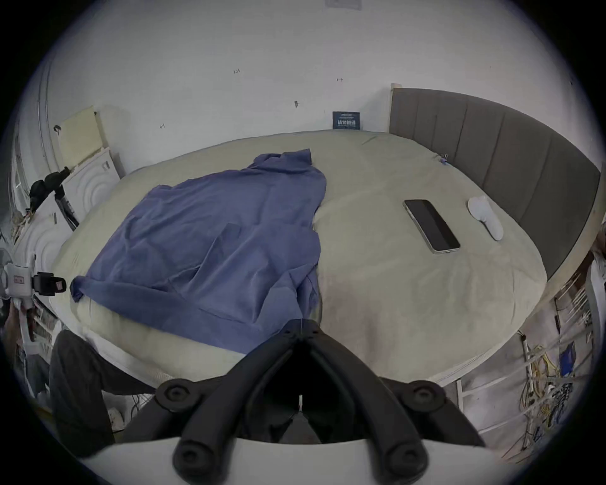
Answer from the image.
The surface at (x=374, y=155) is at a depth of 527 mm.
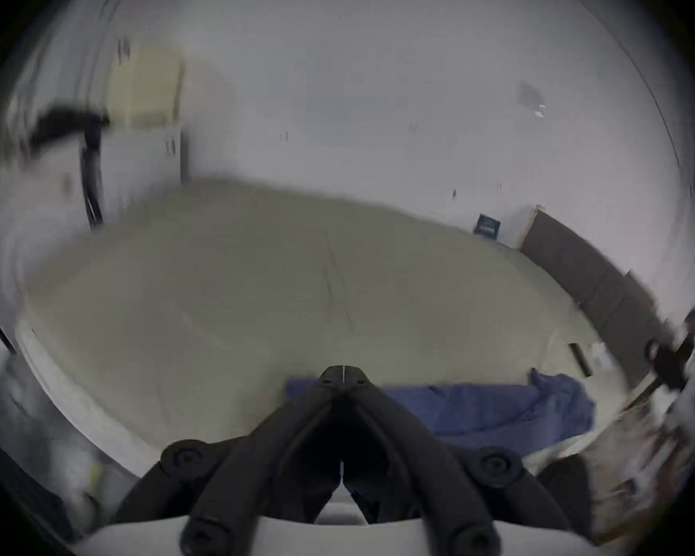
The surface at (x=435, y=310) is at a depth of 472 mm.
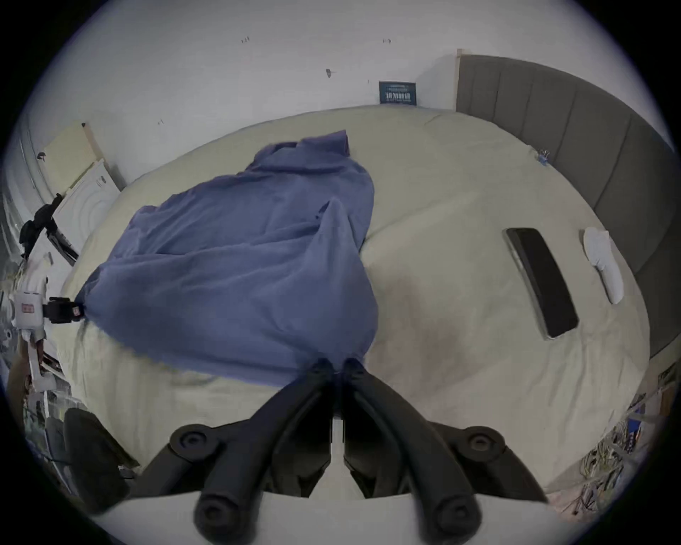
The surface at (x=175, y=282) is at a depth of 194 mm.
